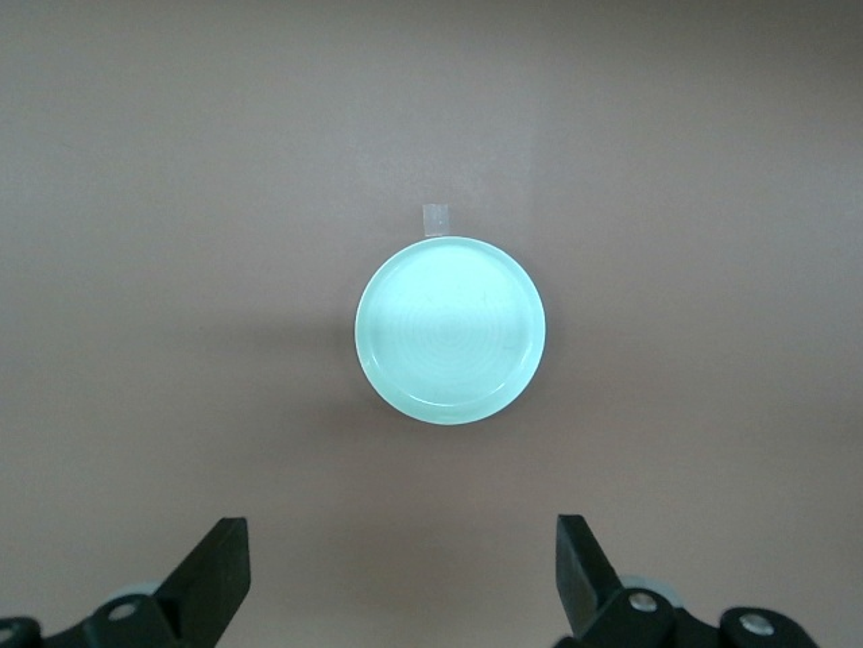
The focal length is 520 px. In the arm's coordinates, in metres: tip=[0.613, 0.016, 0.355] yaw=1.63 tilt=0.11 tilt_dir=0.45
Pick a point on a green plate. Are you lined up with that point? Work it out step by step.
Green plate: pixel (451, 316)
Where the gripper would land: (409, 323)
Gap right in the picture ~ 0.041 m
Gap up in the picture ~ 0.006 m
Picture right, in the arm's axes = (cos(yaw), sin(yaw)) = (cos(1.63), sin(1.63)) = (-0.059, 0.998)
Picture up, in the arm's axes = (-sin(yaw), cos(yaw)) = (-0.998, -0.059)
Move = gap right * picture right + gap up * picture up = 0.041 * (-0.059, 0.998) + 0.006 * (-0.998, -0.059) = (-0.008, 0.041) m
Target = tip + move = (0.613, 0.016) + (-0.008, 0.041) = (0.605, 0.057) m
Length of the move = sqrt((-0.008)**2 + 0.041**2) = 0.042 m
Lined up (within 0.02 m)? 0.042 >= 0.02, so no
